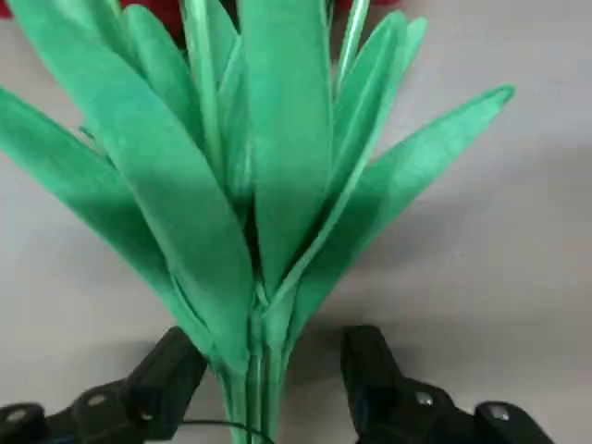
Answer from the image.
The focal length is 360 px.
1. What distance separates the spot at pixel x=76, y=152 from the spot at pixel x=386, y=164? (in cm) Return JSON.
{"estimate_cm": 8.9}
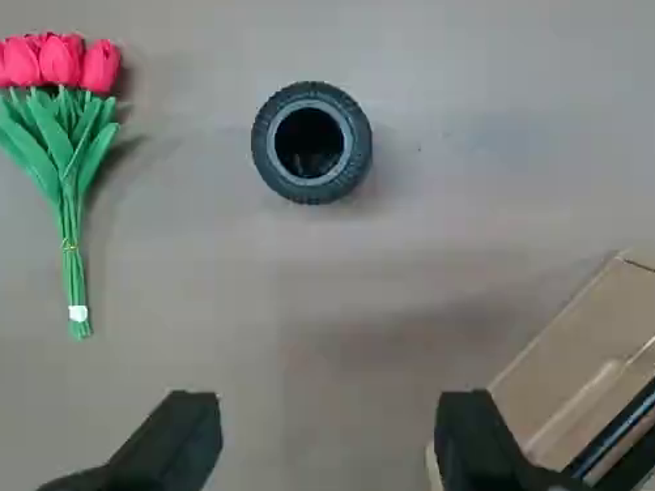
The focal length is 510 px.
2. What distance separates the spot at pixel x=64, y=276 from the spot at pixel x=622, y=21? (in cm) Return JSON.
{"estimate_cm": 68.3}
